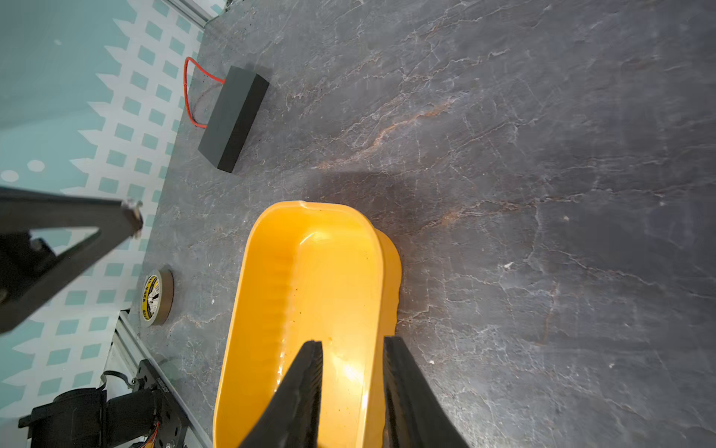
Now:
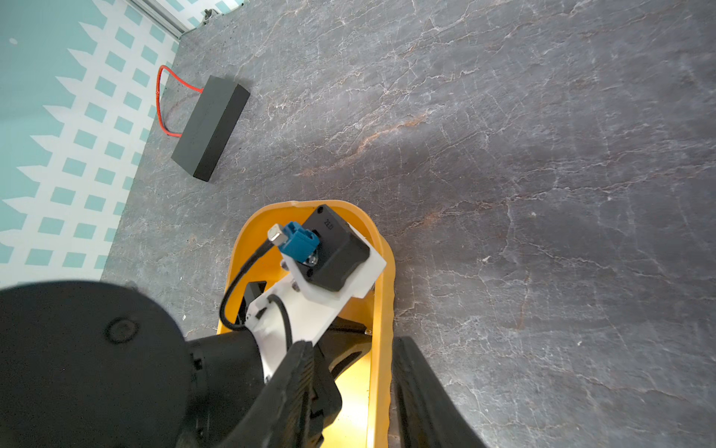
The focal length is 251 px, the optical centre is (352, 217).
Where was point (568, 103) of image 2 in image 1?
[618, 88]
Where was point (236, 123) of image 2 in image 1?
[256, 114]
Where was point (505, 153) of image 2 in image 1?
[536, 148]
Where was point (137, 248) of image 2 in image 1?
[172, 234]
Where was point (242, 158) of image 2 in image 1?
[262, 150]
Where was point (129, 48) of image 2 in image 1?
[159, 41]
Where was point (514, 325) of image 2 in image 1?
[536, 338]
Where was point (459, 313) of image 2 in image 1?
[476, 321]
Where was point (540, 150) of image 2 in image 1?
[579, 144]
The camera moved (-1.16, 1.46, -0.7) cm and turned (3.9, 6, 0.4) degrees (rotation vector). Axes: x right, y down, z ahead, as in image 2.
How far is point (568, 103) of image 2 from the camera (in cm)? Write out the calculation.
Same point in image 1: (618, 88)
Lens distortion: small, but non-square pixels can throw off triangulation
Depth by eye ≈ 20.6 cm
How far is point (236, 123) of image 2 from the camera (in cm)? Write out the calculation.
Same point in image 1: (256, 114)
Lens distortion: small
With the camera's turn undone = (256, 114) rotated by (-3.9, -6, -0.4) degrees = (227, 130)
Disparity in x = 227 - 236 = -9 px, too small to triangulate
Depth by eye ≈ 42.9 cm
